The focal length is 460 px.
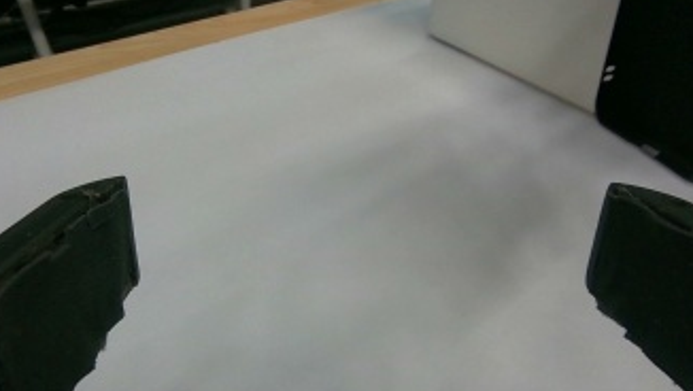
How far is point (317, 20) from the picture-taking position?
0.46 metres

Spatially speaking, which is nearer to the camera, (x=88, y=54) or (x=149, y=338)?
(x=149, y=338)

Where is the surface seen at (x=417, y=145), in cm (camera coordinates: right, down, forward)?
(4.8, -3.5, 32.0)

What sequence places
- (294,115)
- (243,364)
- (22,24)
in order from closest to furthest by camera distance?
(243,364) → (294,115) → (22,24)

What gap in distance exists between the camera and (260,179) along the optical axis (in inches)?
11.10

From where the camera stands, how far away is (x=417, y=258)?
24.7cm

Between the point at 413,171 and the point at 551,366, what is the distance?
136mm

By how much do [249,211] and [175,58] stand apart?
20.0cm

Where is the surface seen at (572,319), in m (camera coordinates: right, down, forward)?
(0.108, 0.059, 0.228)

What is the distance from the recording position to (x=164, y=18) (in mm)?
1863

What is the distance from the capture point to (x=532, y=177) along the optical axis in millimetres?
304

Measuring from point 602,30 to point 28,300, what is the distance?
1.209ft

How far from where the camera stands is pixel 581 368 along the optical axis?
210 millimetres

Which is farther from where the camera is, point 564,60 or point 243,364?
point 564,60

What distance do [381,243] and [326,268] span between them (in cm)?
3.5

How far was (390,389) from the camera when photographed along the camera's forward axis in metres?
0.20

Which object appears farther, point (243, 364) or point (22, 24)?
point (22, 24)

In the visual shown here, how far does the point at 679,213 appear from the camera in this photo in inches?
3.09

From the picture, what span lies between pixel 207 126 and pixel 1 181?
12.8 cm

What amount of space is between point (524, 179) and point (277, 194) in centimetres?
15.8

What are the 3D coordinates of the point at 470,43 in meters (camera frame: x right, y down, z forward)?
(0.109, -0.134, 0.410)

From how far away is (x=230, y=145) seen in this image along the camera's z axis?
304 mm

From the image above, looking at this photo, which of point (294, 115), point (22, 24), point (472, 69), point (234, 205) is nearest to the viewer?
point (234, 205)
